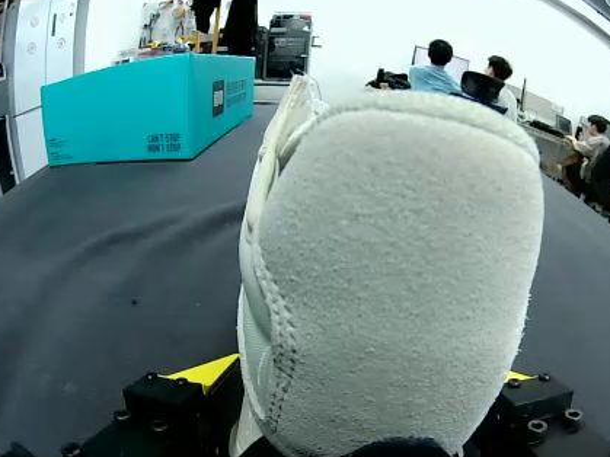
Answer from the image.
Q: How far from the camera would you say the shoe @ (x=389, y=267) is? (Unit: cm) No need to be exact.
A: 5 cm
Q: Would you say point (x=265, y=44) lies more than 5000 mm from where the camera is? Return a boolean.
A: False
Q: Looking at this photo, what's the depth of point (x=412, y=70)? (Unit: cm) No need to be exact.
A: 190 cm
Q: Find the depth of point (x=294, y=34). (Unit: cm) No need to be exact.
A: 230 cm
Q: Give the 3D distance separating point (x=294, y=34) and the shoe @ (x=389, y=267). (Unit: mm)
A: 2820 mm
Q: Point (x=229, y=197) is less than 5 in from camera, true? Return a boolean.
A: False
